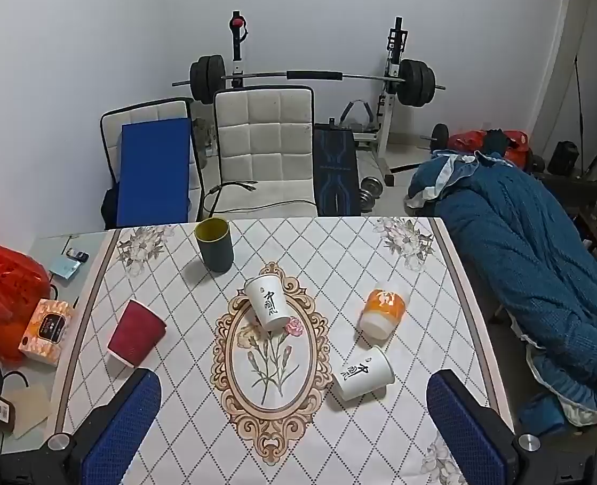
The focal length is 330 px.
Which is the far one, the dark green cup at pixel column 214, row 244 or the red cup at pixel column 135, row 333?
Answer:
the dark green cup
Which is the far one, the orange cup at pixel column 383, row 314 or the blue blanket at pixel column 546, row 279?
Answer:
the blue blanket
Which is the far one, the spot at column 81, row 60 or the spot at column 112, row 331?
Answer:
the spot at column 81, row 60
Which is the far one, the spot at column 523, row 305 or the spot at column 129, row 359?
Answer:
the spot at column 523, row 305
